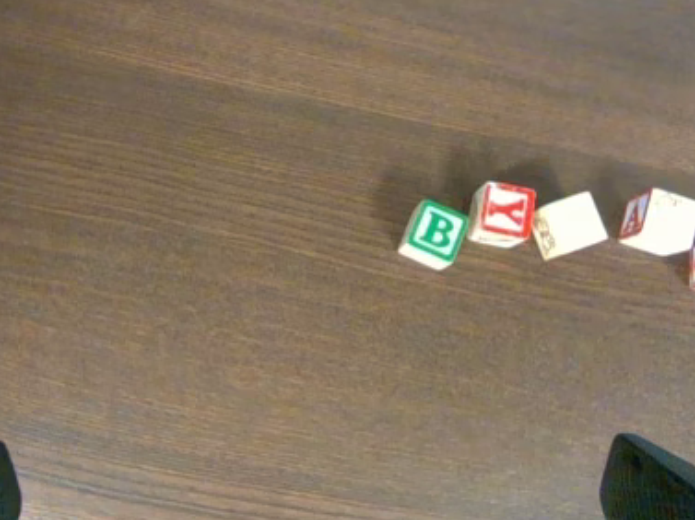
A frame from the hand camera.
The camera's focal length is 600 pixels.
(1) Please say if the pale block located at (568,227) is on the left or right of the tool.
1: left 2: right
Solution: 2
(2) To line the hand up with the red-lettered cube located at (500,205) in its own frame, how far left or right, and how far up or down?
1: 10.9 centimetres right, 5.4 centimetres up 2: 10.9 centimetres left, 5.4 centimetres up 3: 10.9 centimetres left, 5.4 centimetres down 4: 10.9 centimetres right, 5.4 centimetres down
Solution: 4
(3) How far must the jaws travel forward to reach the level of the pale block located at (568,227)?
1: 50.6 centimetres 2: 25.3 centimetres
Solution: 2
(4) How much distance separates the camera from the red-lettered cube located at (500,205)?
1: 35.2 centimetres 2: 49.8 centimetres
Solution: 1
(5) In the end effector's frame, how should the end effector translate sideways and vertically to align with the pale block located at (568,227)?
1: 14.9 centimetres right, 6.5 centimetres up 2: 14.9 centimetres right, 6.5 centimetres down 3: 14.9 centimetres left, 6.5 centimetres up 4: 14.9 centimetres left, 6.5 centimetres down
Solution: 2
